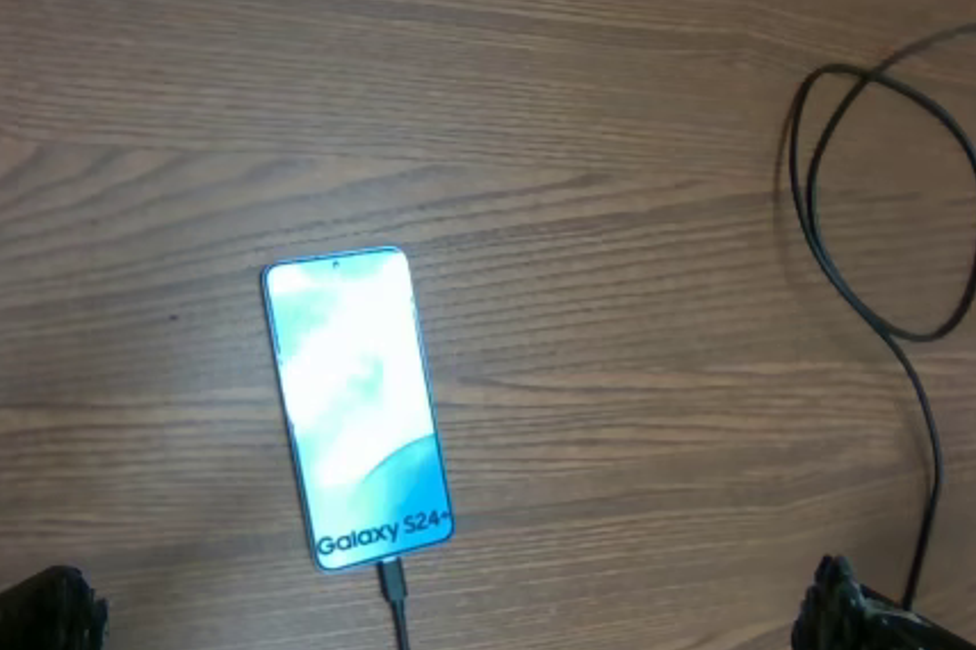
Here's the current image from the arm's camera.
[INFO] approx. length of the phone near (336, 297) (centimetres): 15.6
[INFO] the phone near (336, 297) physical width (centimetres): 7.4
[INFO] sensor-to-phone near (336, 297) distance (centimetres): 37.9
